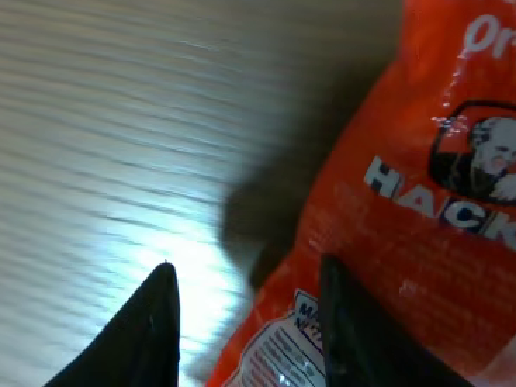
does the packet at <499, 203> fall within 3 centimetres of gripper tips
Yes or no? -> No.
